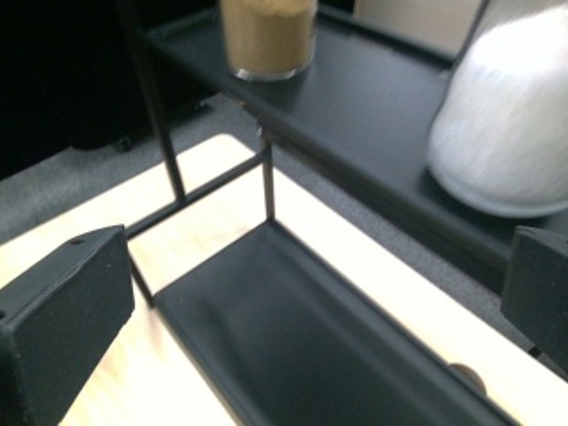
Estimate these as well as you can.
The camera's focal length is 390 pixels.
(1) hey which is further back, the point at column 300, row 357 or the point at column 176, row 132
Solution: The farther one is the point at column 176, row 132.
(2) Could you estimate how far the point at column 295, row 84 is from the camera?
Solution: Estimated at 24.9 centimetres.
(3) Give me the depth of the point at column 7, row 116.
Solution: 117.4 centimetres from the camera.
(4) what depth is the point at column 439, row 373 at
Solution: Approximately 39.9 centimetres.
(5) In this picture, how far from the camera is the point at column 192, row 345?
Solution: I'd say 41.8 centimetres.
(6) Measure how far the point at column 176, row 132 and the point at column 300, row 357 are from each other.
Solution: Just about 134.1 centimetres.
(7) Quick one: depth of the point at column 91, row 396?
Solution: The point at column 91, row 396 sits about 40.6 centimetres away.
